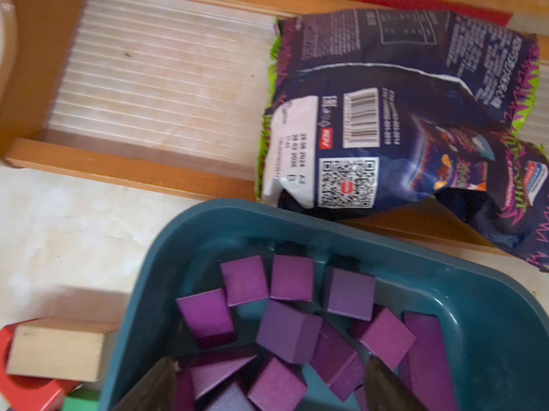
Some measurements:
**Give your best guess for how wide the purple cube at pixel (289, 328) is. Report lengths in cm.**
The purple cube at pixel (289, 328): about 4.0 cm.

**Find the depth of the plain tan cuboid at pixel (59, 347). Report lengths in cm.**
Roughly 17.4 cm from the viewpoint.

**Tell me how far into the scene the purple cube at pixel (289, 328) sits, measured from the camera. Report lengths in cm.**
About 17.7 cm from the camera.

